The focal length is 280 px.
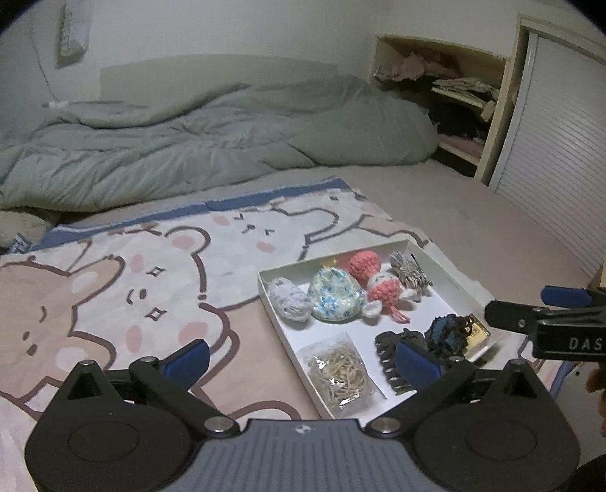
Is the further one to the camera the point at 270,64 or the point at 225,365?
the point at 270,64

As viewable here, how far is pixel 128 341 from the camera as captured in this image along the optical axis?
350 millimetres

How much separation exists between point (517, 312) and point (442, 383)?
0.419 ft

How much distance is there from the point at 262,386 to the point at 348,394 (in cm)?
11.0

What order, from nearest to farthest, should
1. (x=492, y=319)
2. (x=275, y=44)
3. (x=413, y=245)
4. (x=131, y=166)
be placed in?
(x=492, y=319)
(x=413, y=245)
(x=131, y=166)
(x=275, y=44)

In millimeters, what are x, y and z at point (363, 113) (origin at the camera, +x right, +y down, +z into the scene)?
(263, -705, 1061)

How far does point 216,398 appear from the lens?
31.0 cm

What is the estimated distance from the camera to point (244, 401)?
31.5cm

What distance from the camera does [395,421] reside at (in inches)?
2.39

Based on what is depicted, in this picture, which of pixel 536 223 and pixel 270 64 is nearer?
pixel 536 223

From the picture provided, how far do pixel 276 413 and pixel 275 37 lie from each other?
144.9cm

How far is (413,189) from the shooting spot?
88.9cm

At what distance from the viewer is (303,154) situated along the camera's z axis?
2.897 feet

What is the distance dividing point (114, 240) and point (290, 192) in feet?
1.516

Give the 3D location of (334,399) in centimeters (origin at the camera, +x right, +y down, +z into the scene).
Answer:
(3.5, 13.9, 29.4)

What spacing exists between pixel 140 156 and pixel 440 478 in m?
0.884

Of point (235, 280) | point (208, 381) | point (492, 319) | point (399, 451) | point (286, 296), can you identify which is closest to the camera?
point (399, 451)

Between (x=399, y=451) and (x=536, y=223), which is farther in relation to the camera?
(x=536, y=223)

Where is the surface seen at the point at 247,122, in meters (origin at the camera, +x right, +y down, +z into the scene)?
(-0.184, -0.515, 0.837)

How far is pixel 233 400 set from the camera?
1.026 feet

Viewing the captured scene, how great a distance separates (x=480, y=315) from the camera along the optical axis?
406mm

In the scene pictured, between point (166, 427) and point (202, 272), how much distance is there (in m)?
0.451

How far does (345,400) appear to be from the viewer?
0.293 metres
